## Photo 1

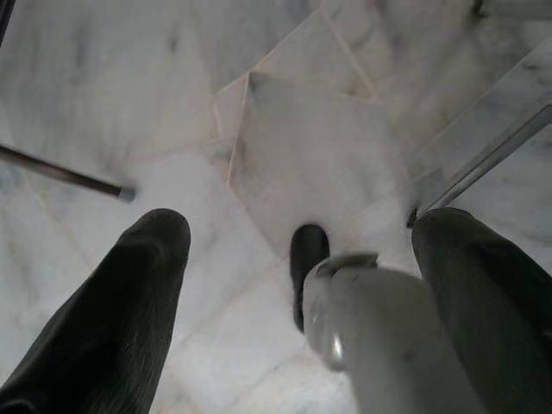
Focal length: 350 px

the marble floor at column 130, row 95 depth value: 24.3 inches
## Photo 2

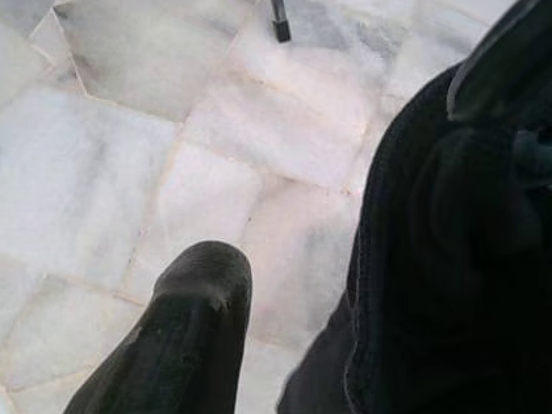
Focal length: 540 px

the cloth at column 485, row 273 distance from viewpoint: 3.4 inches
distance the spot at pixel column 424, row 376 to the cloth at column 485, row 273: 0.9 inches
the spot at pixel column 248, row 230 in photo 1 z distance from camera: 24.6 inches
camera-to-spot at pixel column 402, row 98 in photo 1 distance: 24.2 inches
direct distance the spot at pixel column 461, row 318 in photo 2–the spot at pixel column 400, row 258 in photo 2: 0.6 inches
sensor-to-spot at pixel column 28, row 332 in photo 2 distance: 28.8 inches
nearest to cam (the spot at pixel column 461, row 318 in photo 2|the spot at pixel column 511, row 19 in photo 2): the spot at pixel column 511, row 19 in photo 2
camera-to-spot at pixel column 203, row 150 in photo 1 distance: 24.4 inches
